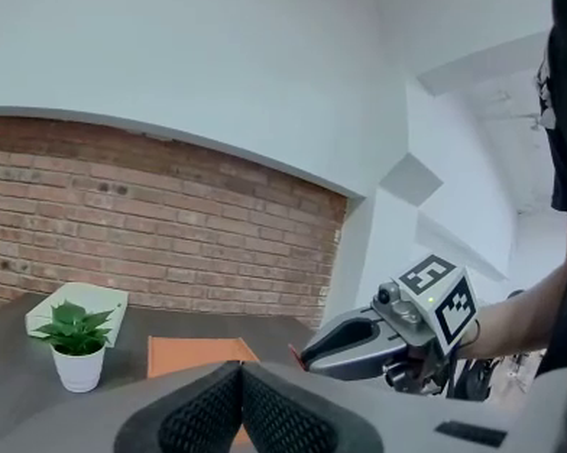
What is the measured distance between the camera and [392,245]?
115.7 centimetres

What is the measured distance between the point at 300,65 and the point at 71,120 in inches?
38.69

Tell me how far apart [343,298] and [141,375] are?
979mm

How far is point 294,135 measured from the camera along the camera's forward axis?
0.900 metres

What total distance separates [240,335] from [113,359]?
44.3 cm

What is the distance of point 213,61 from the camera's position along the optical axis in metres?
0.723

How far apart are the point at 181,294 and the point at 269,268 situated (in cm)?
41.8

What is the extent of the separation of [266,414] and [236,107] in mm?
893

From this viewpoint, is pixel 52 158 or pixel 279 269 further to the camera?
pixel 279 269

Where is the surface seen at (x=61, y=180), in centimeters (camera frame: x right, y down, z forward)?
(-80.4, -20.7, 56.2)

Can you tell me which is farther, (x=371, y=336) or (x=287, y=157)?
(x=287, y=157)

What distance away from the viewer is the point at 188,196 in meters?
0.820

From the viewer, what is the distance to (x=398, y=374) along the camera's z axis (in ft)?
0.697

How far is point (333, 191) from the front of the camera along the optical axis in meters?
1.202

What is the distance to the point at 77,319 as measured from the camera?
0.283 meters

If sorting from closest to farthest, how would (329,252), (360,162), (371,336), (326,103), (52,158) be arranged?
(371,336) → (52,158) → (326,103) → (360,162) → (329,252)

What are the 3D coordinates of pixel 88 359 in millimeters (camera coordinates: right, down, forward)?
(-338, 231, 246)

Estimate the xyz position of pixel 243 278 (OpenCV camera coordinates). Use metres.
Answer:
(-0.174, 0.232, 0.942)

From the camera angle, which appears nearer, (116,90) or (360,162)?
(116,90)

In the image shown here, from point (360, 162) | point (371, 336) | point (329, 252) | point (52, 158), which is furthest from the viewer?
point (329, 252)

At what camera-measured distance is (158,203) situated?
29.86 inches

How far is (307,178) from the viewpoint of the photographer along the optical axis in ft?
3.321

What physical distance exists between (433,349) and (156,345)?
511mm
